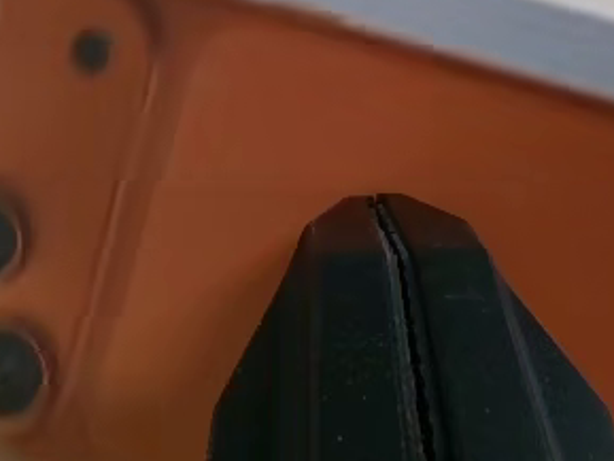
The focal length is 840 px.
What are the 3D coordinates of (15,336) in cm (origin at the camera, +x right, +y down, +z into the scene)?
(-4.1, 1.5, 11.9)

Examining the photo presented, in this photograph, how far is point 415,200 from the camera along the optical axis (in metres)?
0.095

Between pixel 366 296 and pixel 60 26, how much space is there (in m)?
0.063

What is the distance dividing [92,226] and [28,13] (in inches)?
1.18

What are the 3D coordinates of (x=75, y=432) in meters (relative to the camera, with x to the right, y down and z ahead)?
(-0.032, 0.028, 0.119)

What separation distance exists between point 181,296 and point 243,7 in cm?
3.9

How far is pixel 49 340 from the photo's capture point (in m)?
0.118

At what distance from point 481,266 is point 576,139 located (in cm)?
3.3

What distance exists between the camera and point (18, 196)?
11.6 centimetres

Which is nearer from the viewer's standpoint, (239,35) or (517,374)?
(517,374)

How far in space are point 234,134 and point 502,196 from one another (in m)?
0.035

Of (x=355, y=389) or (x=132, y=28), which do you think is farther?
(x=132, y=28)

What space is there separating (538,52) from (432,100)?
1.4 centimetres

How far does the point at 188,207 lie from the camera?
111 millimetres

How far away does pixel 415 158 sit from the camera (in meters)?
0.104

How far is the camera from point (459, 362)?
0.218 feet

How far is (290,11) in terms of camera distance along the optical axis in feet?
0.343

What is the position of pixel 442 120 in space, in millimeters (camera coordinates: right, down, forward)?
(17, -14, 103)

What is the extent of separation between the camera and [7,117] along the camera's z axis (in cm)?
11.4

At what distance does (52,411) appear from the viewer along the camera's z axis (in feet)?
0.391

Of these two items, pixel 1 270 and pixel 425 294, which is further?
pixel 1 270
